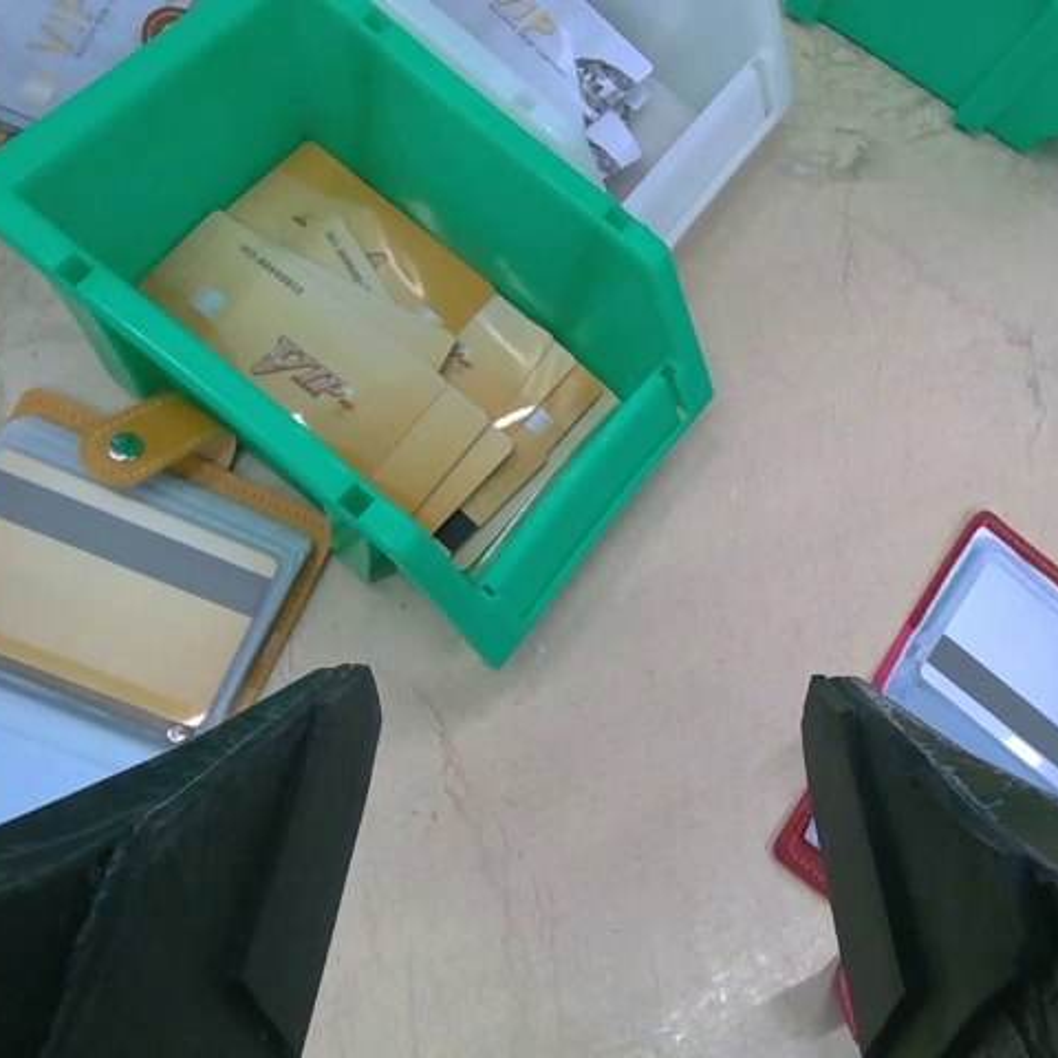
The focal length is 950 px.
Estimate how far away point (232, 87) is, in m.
0.28
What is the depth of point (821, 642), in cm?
34.8
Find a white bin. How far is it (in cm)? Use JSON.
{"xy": [697, 159], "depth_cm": 33.3}
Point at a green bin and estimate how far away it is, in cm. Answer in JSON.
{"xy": [270, 76], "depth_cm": 28.8}
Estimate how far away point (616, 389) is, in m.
0.34
